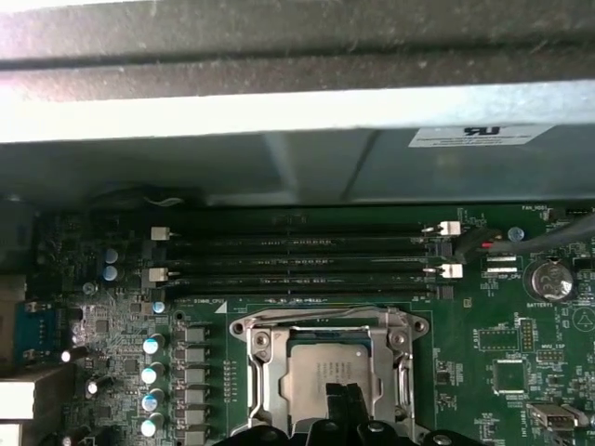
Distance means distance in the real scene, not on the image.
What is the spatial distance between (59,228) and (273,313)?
129 mm

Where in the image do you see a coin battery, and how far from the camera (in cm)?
[546,279], 18.3 cm

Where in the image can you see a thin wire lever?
(317, 312)

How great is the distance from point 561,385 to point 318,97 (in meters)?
0.212

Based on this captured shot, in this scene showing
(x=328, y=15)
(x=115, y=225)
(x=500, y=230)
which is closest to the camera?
(x=328, y=15)

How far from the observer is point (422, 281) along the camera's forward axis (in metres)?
0.189

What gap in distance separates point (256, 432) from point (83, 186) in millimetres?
121

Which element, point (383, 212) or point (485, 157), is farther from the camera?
point (383, 212)

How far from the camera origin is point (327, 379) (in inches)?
7.15

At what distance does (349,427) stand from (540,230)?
15.5 centimetres

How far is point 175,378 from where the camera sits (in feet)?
0.633

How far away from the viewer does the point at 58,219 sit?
203 mm

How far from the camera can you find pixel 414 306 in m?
0.191

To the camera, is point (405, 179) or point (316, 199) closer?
point (405, 179)

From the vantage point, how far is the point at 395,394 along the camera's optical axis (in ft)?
0.597

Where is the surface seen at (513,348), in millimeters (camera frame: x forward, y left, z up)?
(187, -111, -62)

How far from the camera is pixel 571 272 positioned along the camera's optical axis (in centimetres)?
18.8

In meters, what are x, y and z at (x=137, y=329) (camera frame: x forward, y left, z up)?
(0.196, 0.086, -0.055)

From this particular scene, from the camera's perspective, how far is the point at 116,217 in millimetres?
202

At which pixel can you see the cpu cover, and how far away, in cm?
(263, 375), 18.6 cm

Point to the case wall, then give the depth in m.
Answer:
(279, 111), 0.049 m
